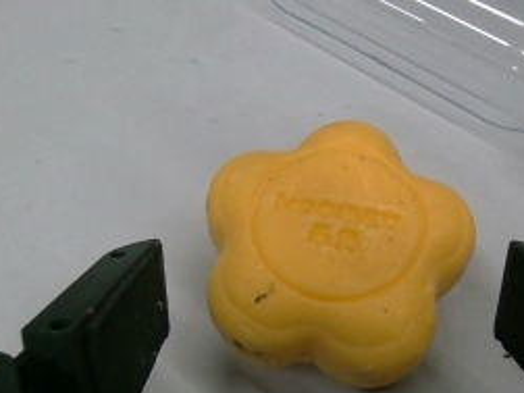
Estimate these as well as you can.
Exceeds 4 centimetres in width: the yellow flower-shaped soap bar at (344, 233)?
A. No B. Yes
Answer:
B.
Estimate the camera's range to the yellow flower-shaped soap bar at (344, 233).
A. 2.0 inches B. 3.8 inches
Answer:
B.
